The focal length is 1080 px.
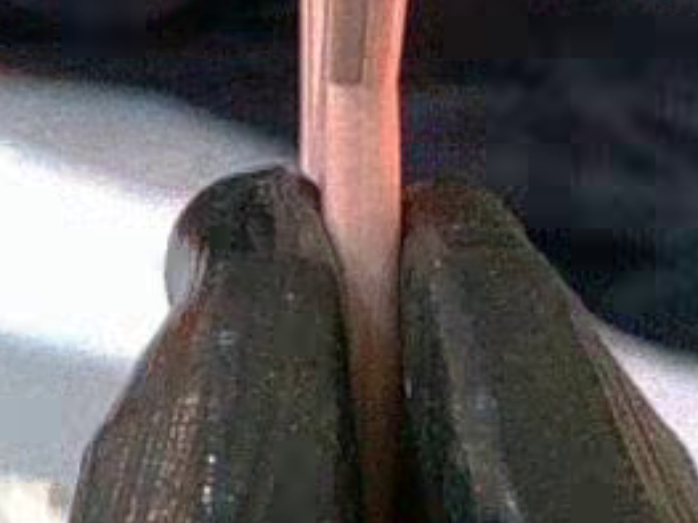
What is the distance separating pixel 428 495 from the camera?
0.068 metres

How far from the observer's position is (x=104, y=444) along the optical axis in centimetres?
6.5

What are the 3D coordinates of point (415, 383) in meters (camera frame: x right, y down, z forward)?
(0.004, 0.008, 0.072)

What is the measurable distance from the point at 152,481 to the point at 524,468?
2.0cm

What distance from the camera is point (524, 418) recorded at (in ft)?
0.209

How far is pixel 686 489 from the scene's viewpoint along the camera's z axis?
65mm

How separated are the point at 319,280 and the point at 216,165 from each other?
0.136 metres

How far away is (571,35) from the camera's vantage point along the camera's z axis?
9.64 inches

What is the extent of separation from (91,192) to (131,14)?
44 mm

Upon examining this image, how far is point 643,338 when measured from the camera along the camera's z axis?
8.06 inches

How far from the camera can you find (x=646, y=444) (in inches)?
2.56

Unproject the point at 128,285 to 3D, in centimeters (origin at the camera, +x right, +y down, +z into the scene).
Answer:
(-3.6, 0.4, 17.5)

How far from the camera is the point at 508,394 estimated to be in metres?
0.065

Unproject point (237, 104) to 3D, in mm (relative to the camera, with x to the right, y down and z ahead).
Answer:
(-23, -32, 221)

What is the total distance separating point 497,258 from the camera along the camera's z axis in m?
0.076

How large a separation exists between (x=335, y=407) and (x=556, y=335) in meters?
0.015
